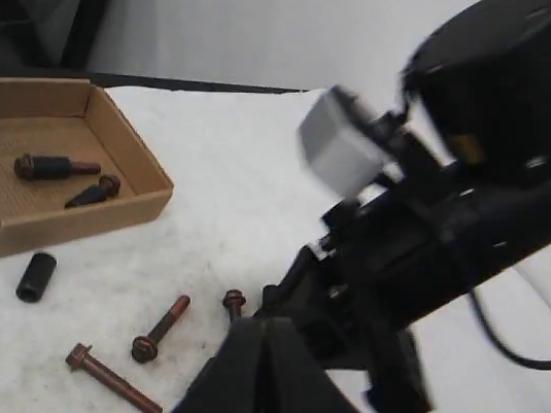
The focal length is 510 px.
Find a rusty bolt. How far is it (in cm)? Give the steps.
Pixel: (79, 359)
Opposite edges: (71, 351), (161, 407)
Apparent span = √((161 − 71)² + (407 − 351)²) = 106 px
Actual span ≈ 7.1 cm
Depth = focal length × actual span / apparent span = 510 × 7.1 / 106 = 34.2 cm
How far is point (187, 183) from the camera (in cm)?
53.9
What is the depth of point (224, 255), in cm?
48.8
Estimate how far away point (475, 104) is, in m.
0.218
